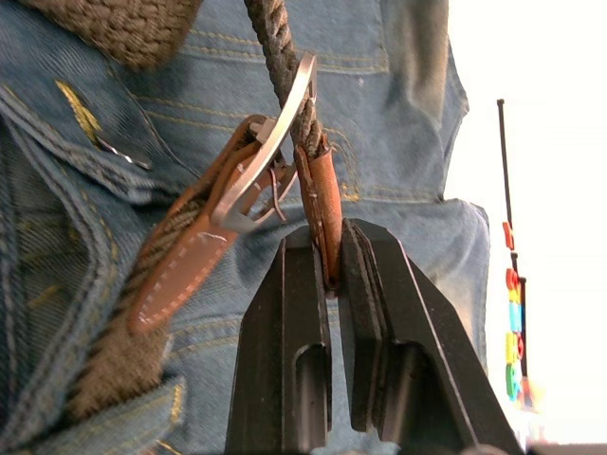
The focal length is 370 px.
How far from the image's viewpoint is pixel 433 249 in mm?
281

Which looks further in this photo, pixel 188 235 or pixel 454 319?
pixel 188 235

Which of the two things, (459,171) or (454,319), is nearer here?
(454,319)

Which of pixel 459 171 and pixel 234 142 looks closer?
pixel 234 142

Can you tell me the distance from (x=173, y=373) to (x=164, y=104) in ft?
0.305

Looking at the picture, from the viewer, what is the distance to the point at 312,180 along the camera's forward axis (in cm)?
7.9

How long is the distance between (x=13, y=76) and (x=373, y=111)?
0.664 feet

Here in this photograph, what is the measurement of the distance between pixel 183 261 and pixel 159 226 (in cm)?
1.1

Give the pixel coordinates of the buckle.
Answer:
(271, 156)

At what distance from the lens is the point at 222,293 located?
0.463 feet

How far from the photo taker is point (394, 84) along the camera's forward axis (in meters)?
0.272

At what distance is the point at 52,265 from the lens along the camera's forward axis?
0.095 metres

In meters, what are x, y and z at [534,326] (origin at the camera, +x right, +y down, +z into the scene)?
(0.355, 0.157, 0.564)

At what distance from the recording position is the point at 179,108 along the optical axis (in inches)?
5.37

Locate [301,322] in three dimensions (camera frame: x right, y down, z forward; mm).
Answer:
(0, 16, 62)

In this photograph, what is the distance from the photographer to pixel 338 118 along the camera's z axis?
0.217 meters

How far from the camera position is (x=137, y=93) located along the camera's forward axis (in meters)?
0.125

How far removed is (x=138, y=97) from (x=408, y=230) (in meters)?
0.186
